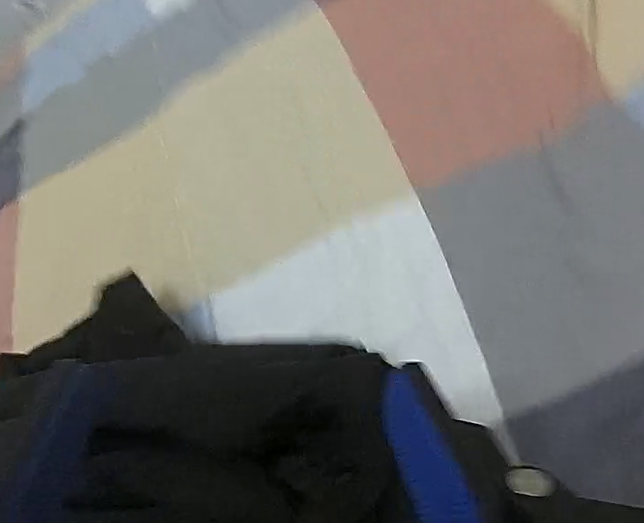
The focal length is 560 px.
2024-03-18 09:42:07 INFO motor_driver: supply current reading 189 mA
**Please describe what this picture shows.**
A dark item that appears to be fabric, with blue sections, lies at the bottom of the view against cloth patterned with large blocks of muted colour.

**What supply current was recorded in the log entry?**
The recorded supply current was 189 mA.

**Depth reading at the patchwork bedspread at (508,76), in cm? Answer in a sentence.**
Its depth is about 38.0 cm.

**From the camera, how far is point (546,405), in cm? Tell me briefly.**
About 28.9 cm from the camera.

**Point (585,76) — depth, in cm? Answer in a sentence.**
I'd estimate 35.0 cm.

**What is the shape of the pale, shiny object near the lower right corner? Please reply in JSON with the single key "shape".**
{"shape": "oval"}

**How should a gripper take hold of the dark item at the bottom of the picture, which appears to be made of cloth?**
Pinch a raised fold gently.

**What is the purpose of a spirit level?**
A spirit level is used to check whether a surface is horizontal or vertical.

